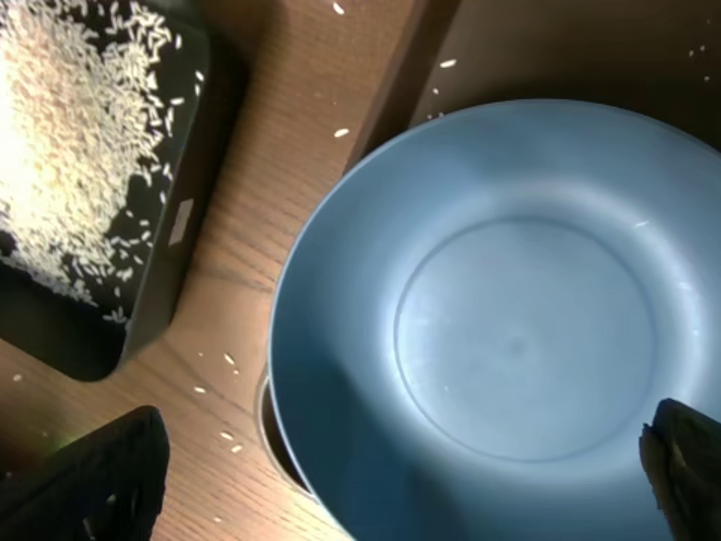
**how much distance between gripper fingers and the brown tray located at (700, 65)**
19.1 centimetres

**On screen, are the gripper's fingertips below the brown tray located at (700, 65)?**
yes

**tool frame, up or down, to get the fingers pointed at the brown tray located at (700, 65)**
up

